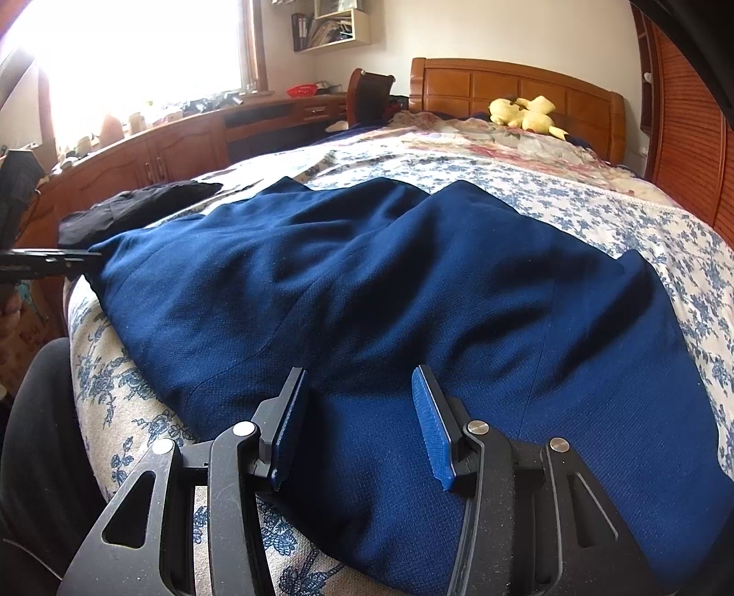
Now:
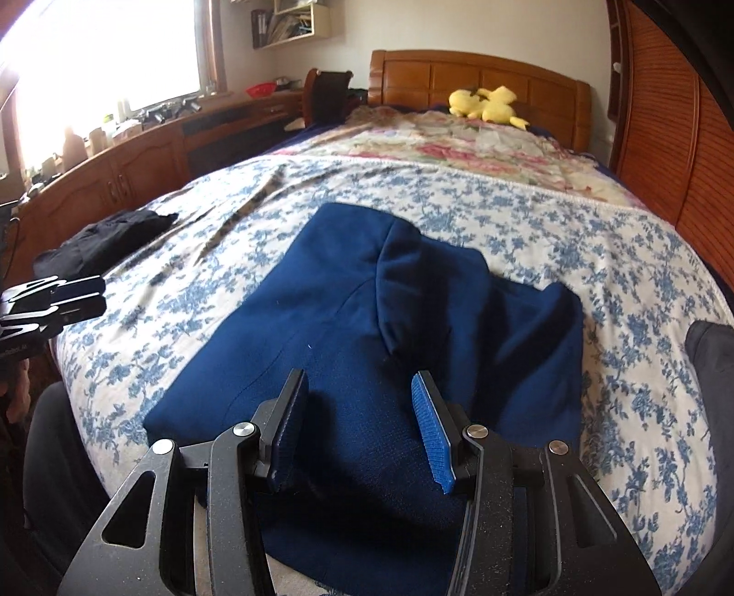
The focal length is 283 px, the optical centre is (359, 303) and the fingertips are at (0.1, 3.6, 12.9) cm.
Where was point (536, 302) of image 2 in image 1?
[618, 267]
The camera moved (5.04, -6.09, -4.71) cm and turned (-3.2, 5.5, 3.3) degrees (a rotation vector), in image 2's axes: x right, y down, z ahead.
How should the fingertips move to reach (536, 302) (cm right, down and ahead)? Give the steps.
Match in image 1: (618, 267)
Lens distortion: too large to triangulate
Estimated depth ≈ 24.2 cm
Right of the camera ≈ 17.6 cm
Down from the camera ≈ -0.2 cm
Offset = (right, down, depth) - fingertips = (17.6, -0.2, 24.2) - (0.1, 3.6, 12.9) = (17.5, -3.8, 11.3) cm
Between the fingers? no
